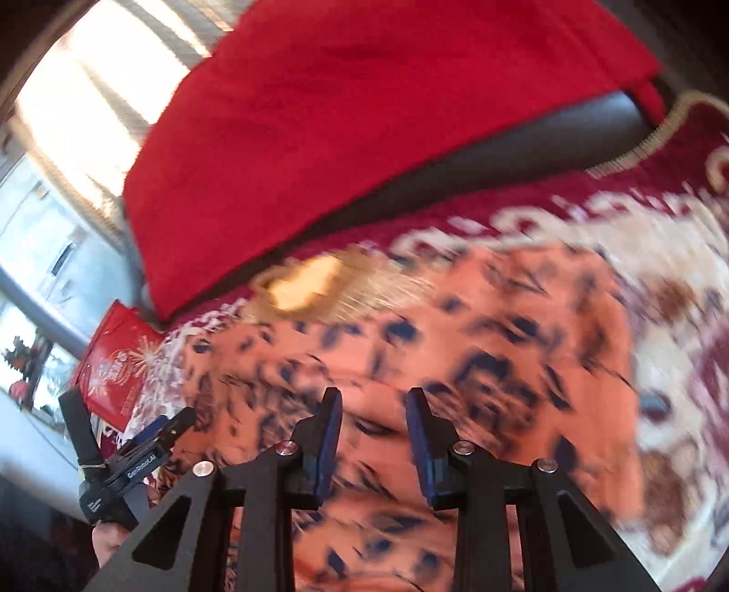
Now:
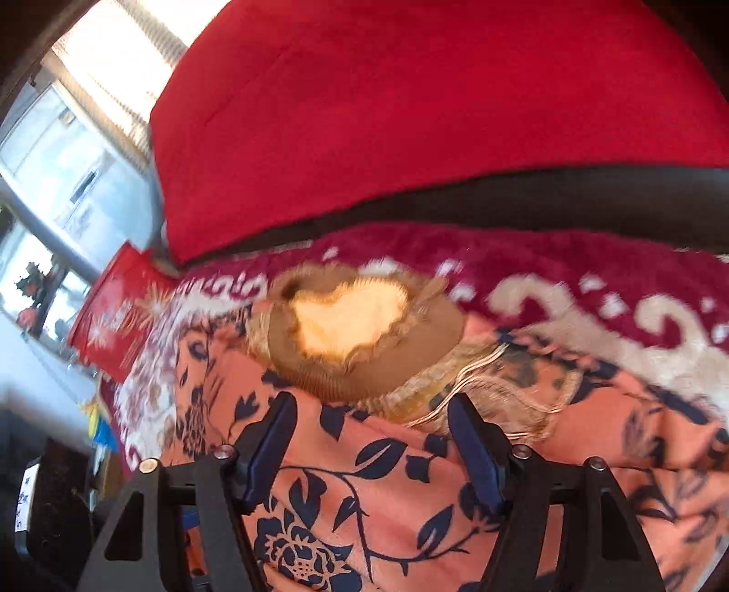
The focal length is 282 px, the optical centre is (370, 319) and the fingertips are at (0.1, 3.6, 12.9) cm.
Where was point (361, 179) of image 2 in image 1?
[302, 211]
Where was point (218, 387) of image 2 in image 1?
[223, 359]
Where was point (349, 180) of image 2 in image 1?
[293, 214]
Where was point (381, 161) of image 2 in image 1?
[312, 195]
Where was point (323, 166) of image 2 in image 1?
[274, 207]
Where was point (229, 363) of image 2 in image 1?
[229, 335]
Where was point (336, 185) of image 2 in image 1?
[285, 219]
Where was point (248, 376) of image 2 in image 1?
[246, 331]
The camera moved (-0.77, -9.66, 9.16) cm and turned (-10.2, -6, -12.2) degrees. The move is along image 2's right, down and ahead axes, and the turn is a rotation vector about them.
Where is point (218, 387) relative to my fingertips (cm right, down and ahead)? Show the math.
Match in image 1: (223, 359)
Lens distortion: too large to triangulate
Depth by eye ~ 18.4 cm
Right of the camera ~ -11.4 cm
Down from the camera ~ 5.1 cm
Offset = (right, down, depth) - fingertips = (-11.4, 5.1, 18.4) - (0.1, 3.6, 12.9) = (-11.5, 1.5, 5.5) cm
Would the fingertips close on that exact spot? no
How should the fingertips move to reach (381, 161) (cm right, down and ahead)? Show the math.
Match in image 1: (312, 195)
Lens distortion: significant, but it mostly cancels in the depth
Without the rotation = (312, 195) rotated by (10.2, 6, 12.2) degrees = (373, 124)
Shift in y = 124 - 161 = -37 px
Pixels from centre = 124 - 319 = -195 px
Depth = (focal length * move down - pixels from centre * move ahead) / shift = (282 * (-9.66) - (-195) * 9.16) / (-37) = (-2724.12 - (-1786.2)) / (-37) = -937.92 / (-37) = 25.3 cm
Right of the camera ~ 1.1 cm
Down from the camera ~ -16.0 cm
Offset = (right, down, depth) - fingertips = (1.1, -16.0, 25.3) - (0.1, 3.6, 12.9) = (1.0, -19.6, 12.4) cm
Would the fingertips close on that exact spot? no
